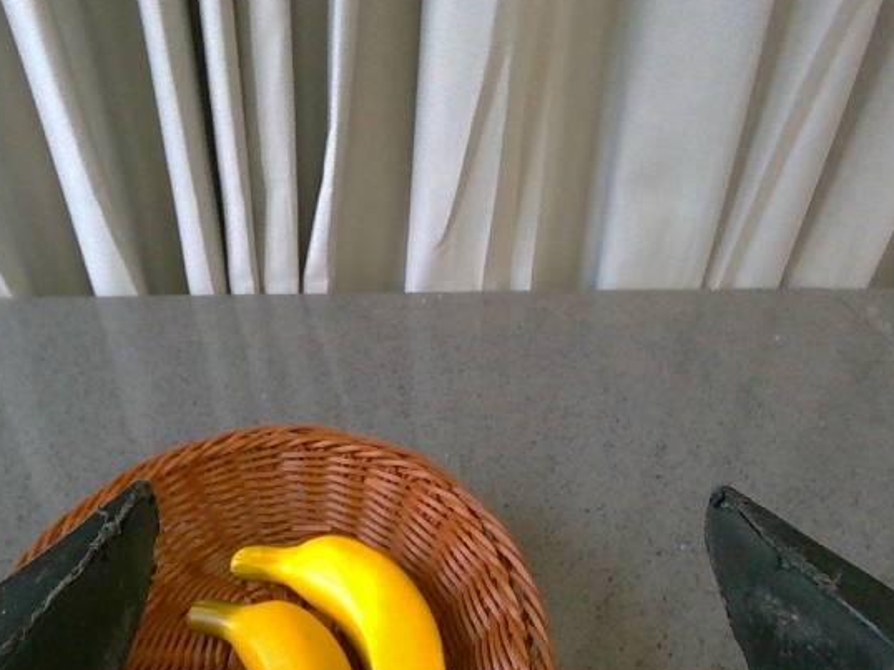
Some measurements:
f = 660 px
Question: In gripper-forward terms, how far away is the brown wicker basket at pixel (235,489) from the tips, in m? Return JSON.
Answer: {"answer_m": 0.206}

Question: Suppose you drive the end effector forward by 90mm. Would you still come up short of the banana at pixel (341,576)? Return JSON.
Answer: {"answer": true}

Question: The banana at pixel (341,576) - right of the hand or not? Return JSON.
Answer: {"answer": false}

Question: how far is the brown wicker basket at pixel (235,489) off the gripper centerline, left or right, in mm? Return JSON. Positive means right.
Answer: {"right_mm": -88}

